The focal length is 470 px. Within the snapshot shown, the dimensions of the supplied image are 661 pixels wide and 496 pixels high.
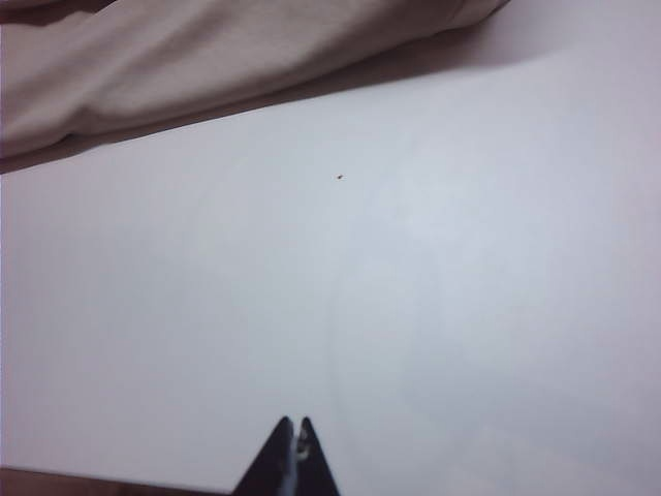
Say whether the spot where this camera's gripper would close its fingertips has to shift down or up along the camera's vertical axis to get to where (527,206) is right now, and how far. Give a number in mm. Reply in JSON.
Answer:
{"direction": "up", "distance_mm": 52}

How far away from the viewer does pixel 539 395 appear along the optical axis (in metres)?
0.143

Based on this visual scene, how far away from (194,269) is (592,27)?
0.207 meters

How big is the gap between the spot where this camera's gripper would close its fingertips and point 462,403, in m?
0.075

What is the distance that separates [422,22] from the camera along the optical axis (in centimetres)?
21.9

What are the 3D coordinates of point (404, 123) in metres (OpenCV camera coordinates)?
(0.031, -0.057, 0.217)

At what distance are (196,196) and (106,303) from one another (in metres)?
0.072

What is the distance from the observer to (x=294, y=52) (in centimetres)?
25.2

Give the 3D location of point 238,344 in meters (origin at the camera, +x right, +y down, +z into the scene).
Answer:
(-0.041, 0.041, 0.197)

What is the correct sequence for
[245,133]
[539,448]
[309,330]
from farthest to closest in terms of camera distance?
[245,133], [309,330], [539,448]

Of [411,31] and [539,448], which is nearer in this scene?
[539,448]

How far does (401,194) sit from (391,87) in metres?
0.065

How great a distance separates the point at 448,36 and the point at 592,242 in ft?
0.425

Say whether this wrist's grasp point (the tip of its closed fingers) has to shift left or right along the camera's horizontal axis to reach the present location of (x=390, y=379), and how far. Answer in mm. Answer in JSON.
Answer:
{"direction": "right", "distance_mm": 28}

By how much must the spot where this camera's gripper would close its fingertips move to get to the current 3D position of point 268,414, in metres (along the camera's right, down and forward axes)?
(-0.017, 0.026, 0.080)

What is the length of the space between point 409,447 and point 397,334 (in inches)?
1.50

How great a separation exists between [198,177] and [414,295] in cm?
14.8

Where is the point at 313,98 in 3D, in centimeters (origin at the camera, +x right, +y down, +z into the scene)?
(-1.2, -7.9, 25.2)

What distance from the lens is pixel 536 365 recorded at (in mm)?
147

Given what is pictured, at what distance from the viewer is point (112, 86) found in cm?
29.8

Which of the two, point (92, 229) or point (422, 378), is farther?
point (92, 229)

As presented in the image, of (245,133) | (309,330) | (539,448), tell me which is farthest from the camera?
(245,133)

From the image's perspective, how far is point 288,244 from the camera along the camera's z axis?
0.212m

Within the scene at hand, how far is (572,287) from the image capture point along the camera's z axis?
0.503 feet

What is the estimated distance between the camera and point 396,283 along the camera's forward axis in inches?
7.10

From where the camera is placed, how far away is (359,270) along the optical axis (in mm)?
190

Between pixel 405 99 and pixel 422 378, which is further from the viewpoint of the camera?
pixel 405 99
